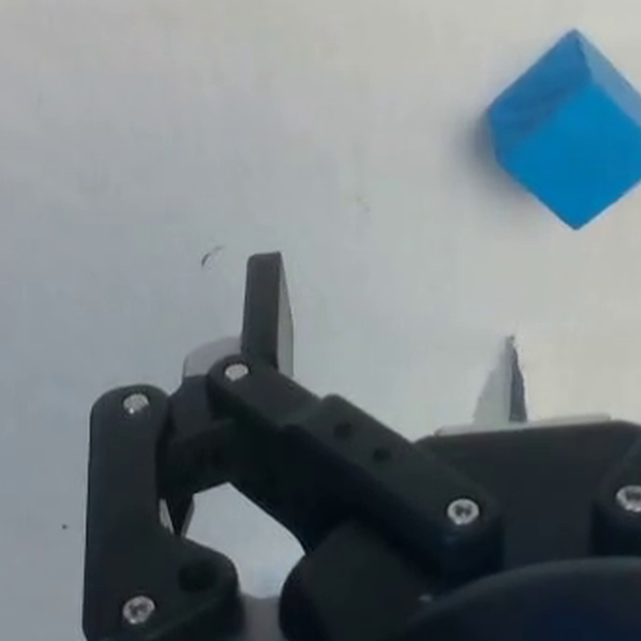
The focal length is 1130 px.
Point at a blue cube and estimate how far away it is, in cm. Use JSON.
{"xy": [576, 128], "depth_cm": 44.3}
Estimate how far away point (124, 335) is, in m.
0.57
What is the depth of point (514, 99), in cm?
47.4
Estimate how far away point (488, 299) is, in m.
0.56
